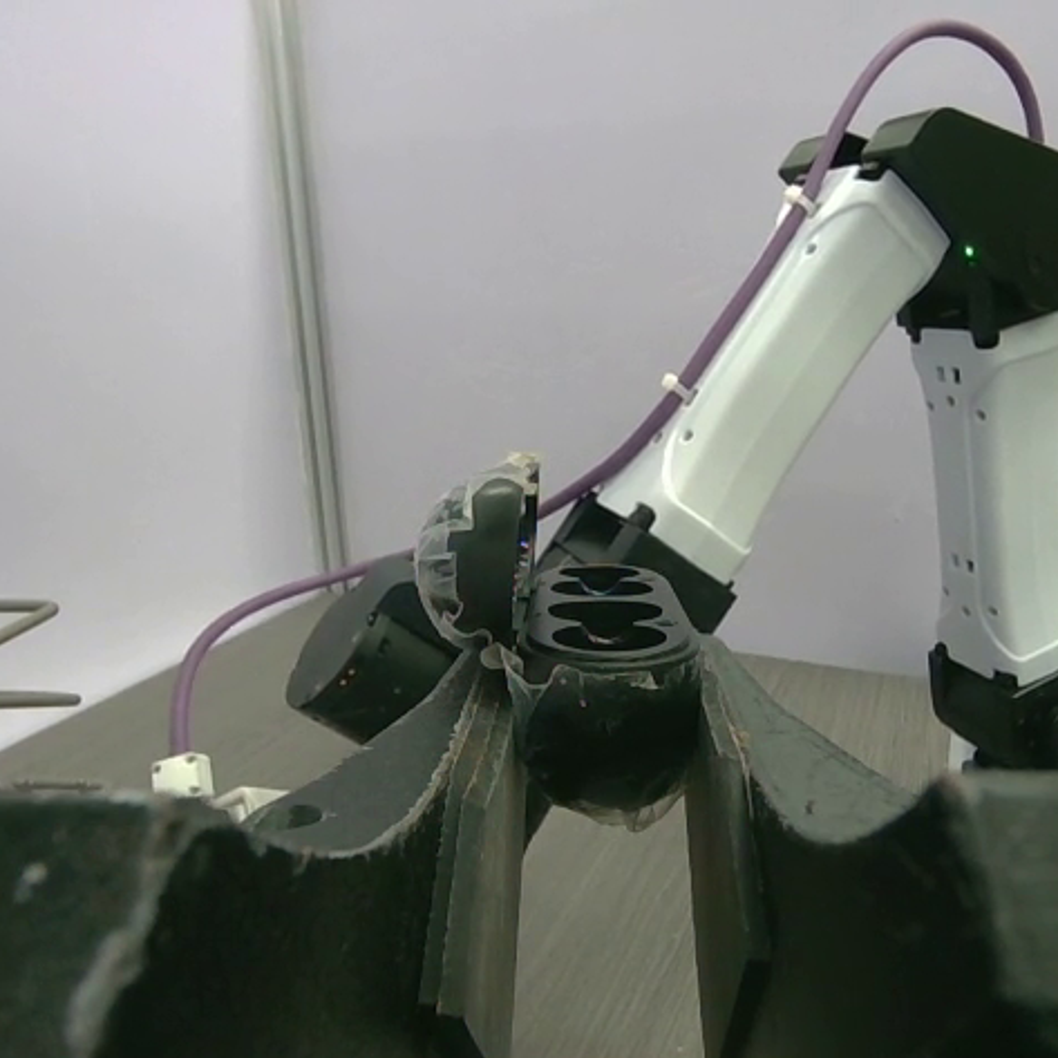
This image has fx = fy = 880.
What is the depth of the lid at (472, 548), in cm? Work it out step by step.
Actual span ≈ 1.6 cm
Opposite edges: (417, 543), (531, 554)
Span in pixels = √((531 − 417)² + (554 − 543)²) = 115 px
Distance = focal length × actual span ÷ span in pixels = 880 × 1.6 ÷ 115 = 12.2 cm
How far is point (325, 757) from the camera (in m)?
0.692
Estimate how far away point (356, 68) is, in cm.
89.0
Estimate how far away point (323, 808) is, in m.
0.075
